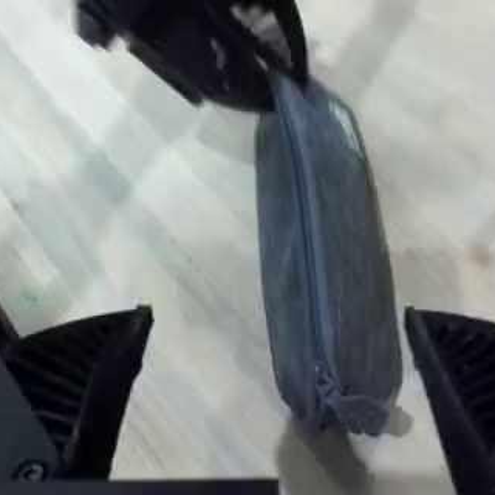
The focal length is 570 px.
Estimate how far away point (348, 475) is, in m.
0.359
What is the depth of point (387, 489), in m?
0.350
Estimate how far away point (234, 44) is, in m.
0.312
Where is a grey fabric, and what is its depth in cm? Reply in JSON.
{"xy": [322, 240], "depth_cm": 30.0}
